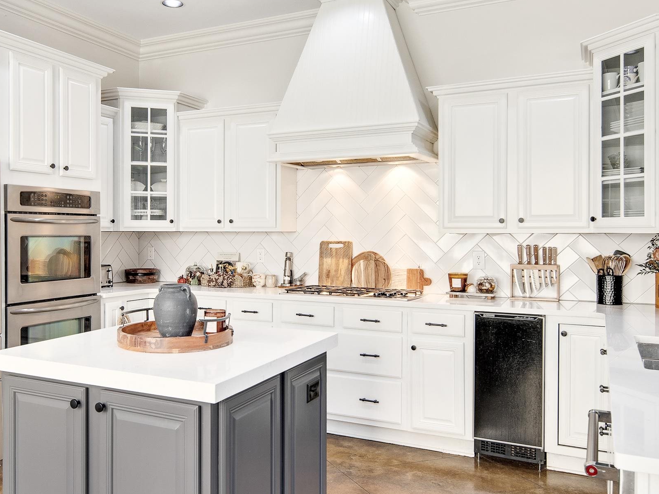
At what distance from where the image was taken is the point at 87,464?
198 centimetres

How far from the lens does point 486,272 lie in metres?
4.28

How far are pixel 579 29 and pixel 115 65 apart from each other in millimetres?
3540

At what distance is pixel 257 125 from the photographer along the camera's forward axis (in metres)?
4.64

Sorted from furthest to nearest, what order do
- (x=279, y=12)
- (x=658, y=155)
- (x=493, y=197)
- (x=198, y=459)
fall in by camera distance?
(x=279, y=12) > (x=493, y=197) > (x=658, y=155) > (x=198, y=459)

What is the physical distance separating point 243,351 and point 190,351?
0.60 ft

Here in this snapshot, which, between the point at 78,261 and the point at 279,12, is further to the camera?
the point at 279,12

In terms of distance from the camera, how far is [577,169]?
378 cm

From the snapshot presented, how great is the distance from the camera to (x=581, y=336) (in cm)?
351

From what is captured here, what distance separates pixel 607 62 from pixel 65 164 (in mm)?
3241

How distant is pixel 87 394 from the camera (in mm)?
1969

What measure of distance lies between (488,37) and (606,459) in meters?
2.94

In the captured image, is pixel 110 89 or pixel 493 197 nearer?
pixel 493 197

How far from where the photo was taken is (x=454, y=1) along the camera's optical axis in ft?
14.2

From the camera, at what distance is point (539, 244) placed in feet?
13.6

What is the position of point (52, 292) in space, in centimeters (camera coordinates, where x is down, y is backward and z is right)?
(27, -363, -167)

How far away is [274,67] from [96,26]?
4.79 feet

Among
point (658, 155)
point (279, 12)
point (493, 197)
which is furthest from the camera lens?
point (279, 12)

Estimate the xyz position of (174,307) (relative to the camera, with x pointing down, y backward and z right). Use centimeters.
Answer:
(22, -218, -56)

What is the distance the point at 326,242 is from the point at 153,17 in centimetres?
222

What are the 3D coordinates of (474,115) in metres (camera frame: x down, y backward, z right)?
(-0.83, -4.00, 0.90)

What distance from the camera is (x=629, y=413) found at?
1546mm
